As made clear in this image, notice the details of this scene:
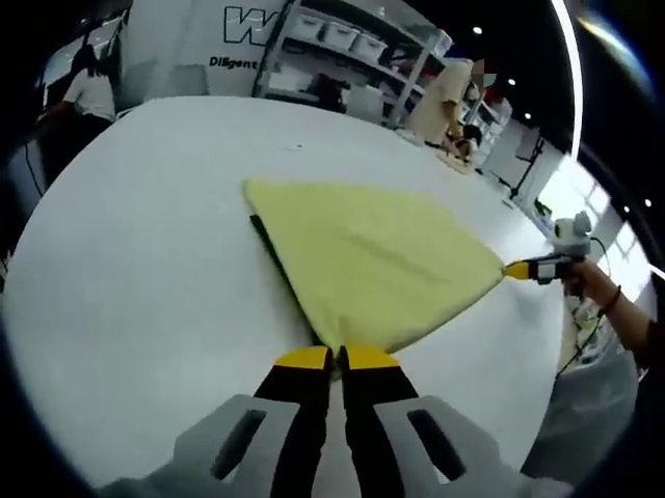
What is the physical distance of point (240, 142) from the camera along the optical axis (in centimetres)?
32.3

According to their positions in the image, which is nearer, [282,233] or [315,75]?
[282,233]

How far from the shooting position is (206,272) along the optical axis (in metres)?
0.14

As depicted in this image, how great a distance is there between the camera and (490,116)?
2.86 metres

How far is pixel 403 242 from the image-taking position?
0.24 metres

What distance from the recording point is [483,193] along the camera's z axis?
853mm

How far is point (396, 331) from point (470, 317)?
117mm

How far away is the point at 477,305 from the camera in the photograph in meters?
0.22

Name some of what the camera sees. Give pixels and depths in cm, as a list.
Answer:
- pale yellow garment (363, 258): 19.4 cm
- white table (156, 208): 16.2 cm

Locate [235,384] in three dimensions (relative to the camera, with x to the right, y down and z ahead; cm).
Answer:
(-5.8, 7.7, 9.8)

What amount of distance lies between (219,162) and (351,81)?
281.3cm

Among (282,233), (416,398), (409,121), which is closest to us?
(416,398)

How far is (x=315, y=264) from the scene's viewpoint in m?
0.17

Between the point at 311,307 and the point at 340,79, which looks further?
the point at 340,79

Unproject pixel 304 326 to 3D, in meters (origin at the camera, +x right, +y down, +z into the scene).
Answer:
(-0.022, 0.053, 0.143)

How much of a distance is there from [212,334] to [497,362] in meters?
0.26

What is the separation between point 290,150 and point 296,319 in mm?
308

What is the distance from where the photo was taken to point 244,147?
1.021 ft
